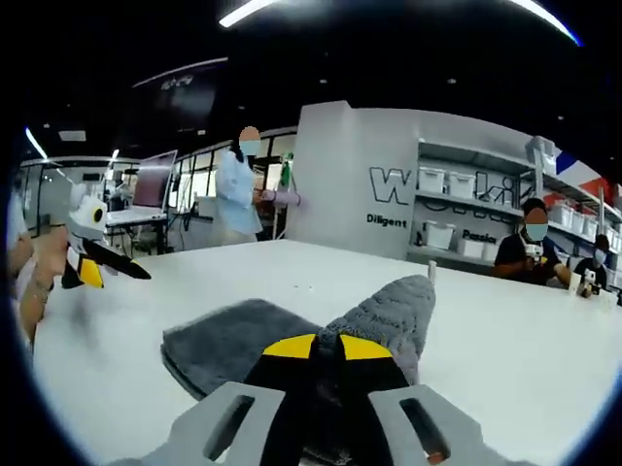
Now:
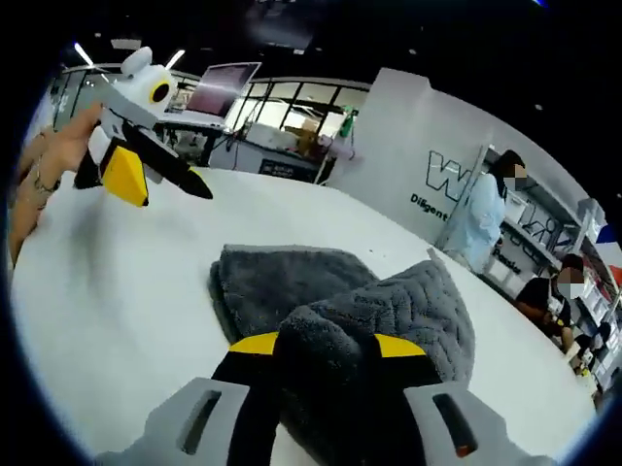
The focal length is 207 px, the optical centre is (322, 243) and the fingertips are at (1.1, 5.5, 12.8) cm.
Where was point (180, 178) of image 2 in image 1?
[129, 269]
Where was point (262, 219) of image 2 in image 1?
[198, 289]
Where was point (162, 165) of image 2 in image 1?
[115, 262]
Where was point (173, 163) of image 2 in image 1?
[121, 260]
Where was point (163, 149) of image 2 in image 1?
[112, 251]
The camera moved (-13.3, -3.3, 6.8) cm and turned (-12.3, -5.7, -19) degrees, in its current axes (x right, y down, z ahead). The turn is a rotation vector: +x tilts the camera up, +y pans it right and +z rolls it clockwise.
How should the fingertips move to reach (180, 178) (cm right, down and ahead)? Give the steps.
Same point in image 1: (129, 269)
Lens distortion: too large to triangulate
Estimated depth ≈ 18.8 cm
Right of the camera ≈ -16.4 cm
Down from the camera ≈ -7.5 cm
Offset = (right, down, depth) − fingertips = (-16.4, -7.5, 18.8) − (1.1, 5.5, 12.8) = (-17.5, -13.0, 6.0) cm
Would the fingertips close on that exact spot? no
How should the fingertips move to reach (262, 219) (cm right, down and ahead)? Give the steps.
Same point in image 1: (198, 289)
Lens distortion: too large to triangulate
Estimated depth ≈ 35.0 cm
Right of the camera ≈ -10.4 cm
Down from the camera ≈ -4.1 cm
Offset = (right, down, depth) − fingertips = (-10.4, -4.1, 35.0) − (1.1, 5.5, 12.8) = (-11.5, -9.6, 22.2) cm
Would the fingertips close on that exact spot? no
